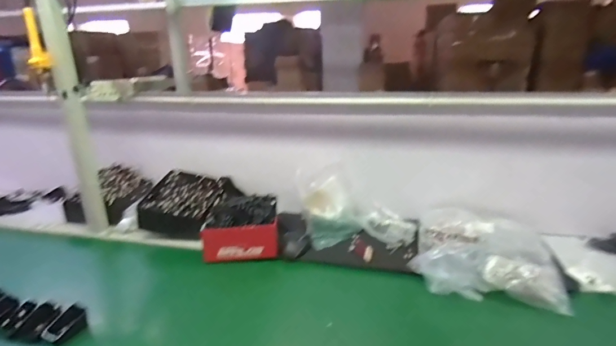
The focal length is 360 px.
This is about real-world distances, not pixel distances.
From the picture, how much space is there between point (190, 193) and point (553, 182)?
1.178m

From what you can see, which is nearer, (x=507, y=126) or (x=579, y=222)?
(x=507, y=126)

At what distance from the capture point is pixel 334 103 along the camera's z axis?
3.764 feet

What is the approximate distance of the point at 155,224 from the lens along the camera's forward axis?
100.2cm

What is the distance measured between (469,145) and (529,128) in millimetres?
176

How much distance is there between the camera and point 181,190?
3.735 feet

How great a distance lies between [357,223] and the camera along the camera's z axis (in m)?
1.066

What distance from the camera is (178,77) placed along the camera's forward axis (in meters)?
1.477

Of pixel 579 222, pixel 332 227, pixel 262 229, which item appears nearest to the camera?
pixel 262 229

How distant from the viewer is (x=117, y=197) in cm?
115.5

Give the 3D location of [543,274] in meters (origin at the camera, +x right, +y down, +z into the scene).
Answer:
(0.519, 0.224, 0.783)

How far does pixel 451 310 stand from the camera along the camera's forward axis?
806mm

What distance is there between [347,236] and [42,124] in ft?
5.269

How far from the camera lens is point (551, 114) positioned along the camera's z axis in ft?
3.353

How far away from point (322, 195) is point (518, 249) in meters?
0.506

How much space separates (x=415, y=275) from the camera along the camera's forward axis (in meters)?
0.837

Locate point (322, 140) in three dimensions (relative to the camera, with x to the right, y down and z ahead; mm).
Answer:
(53, -115, 1255)

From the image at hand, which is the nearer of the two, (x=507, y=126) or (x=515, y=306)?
(x=515, y=306)

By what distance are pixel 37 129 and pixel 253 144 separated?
3.745 feet

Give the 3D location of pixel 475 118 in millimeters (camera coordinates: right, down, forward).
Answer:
(482, -156, 1022)

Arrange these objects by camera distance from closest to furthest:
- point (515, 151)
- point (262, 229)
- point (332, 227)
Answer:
1. point (262, 229)
2. point (332, 227)
3. point (515, 151)

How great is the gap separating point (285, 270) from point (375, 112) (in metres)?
0.563
